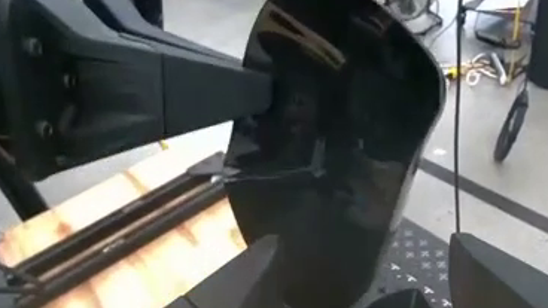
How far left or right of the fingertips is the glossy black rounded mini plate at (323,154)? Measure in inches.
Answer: left by 0.4 in
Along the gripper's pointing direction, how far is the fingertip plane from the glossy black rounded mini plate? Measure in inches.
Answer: 2.1 in
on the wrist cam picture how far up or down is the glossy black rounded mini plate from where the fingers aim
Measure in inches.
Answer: up by 0.2 in
